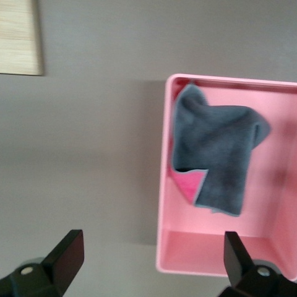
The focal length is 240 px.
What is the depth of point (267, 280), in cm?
9.8
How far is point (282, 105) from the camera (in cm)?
41.2
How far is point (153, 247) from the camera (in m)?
0.51
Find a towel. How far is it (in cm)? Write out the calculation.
Position in the image: (217, 155)
Edges: (192, 202), (226, 106)
Span in pixels = sqrt((226 - 192)^2 + (202 - 106)^2) = 102 px
True span: about 19.0 cm
Depth = focal length * true span / span in pixels = 240 * 19.0 / 102 = 44.7 cm
